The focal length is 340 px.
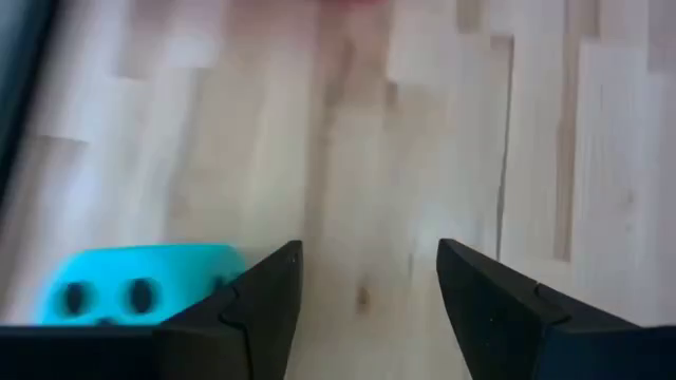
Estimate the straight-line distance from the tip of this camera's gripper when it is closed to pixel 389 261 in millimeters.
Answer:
122

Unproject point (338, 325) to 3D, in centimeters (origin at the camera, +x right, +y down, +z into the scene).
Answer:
(-0.2, 8.6, 22.3)

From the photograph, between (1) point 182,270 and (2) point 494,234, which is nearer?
(1) point 182,270

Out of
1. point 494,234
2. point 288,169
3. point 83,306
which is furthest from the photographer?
point 288,169

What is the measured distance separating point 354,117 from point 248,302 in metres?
0.20

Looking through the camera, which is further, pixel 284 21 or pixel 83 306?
pixel 284 21

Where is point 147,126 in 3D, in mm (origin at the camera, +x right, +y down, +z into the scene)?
(-148, -51, 259)

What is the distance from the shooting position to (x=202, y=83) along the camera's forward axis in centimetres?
26.1

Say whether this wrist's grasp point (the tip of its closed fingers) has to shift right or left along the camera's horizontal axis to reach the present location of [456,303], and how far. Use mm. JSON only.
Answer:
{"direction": "right", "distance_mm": 21}

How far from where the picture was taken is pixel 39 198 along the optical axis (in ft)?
0.85

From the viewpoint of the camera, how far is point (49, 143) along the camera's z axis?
0.27 meters

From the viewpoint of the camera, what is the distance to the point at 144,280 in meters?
0.16

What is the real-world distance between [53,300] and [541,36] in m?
0.33

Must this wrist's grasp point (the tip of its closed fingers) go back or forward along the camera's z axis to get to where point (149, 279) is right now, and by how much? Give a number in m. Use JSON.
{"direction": "forward", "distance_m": 0.051}

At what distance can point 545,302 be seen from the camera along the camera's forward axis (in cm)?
6.6

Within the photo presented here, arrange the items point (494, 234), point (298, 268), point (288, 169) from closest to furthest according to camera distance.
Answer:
point (298, 268) → point (494, 234) → point (288, 169)

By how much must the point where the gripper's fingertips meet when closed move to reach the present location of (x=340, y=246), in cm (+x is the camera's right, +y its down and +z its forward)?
(-1.0, 1.7, 12.1)

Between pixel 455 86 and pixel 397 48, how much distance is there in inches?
2.01

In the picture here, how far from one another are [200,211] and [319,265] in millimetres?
94

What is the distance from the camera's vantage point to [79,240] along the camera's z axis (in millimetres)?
249

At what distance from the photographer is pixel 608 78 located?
232 millimetres

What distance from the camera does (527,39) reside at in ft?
0.79

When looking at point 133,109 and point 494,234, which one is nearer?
point 494,234

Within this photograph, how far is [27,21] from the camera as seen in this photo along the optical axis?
0.879ft

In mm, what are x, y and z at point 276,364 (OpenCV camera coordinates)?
(-15, 39, 77)

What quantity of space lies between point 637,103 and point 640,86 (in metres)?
0.01

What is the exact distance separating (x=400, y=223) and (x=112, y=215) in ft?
0.69
